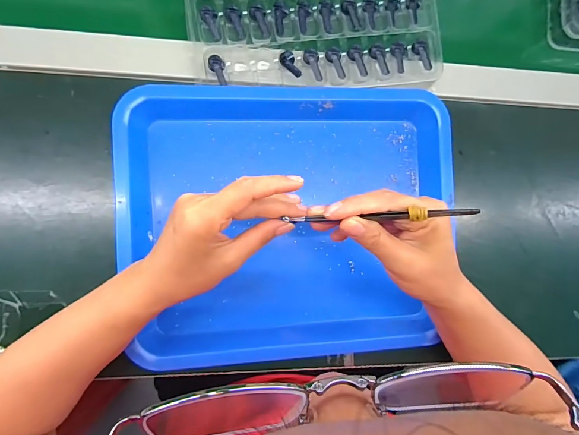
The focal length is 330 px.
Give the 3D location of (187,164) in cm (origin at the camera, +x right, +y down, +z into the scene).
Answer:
(-10.4, -5.4, 34.1)

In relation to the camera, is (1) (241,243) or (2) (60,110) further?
(2) (60,110)

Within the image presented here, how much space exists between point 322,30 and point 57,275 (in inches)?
14.12

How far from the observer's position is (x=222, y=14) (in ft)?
1.099

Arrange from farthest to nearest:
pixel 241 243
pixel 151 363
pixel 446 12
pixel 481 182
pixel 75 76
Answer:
pixel 446 12 > pixel 481 182 > pixel 75 76 > pixel 151 363 > pixel 241 243

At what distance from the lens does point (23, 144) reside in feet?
1.065

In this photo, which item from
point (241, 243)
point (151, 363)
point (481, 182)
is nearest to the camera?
point (241, 243)

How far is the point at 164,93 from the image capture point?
31.8 cm

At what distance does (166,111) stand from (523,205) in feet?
1.339

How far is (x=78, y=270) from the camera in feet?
1.069

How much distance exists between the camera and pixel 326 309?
35.5cm

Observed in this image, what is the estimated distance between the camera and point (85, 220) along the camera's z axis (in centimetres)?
33.0

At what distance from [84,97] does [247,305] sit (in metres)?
0.265

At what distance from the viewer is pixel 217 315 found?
33.9 cm

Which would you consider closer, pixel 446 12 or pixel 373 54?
pixel 373 54

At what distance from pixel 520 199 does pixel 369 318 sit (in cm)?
23.0

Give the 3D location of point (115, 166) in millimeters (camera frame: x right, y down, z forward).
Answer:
(-160, -46, 308)

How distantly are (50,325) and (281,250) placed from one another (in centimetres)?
20.8

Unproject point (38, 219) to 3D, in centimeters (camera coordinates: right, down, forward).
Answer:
(-24.5, 0.2, 32.6)

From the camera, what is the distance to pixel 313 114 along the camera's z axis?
0.348 m

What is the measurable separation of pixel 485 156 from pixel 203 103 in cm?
32.1

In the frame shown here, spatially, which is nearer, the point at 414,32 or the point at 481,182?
the point at 414,32

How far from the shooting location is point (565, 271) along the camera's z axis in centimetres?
39.9
